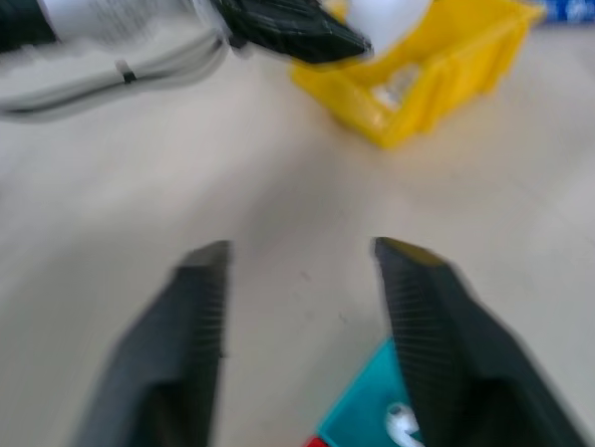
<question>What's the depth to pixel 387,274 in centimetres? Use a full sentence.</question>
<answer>Pixel 387,274 has a depth from the camera of 9.1 centimeters.</answer>
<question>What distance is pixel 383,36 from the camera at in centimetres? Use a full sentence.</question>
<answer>The scene depth at pixel 383,36 is 16.7 centimeters.</answer>
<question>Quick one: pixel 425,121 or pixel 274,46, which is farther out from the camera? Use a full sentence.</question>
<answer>In terms of distance to the camera, between pixel 274,46 and pixel 425,121 the larger belongs to pixel 425,121.</answer>
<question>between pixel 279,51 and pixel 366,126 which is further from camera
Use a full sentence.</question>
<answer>Ranking pixel 279,51 and pixel 366,126 by depth, the farther comes out as pixel 366,126.</answer>
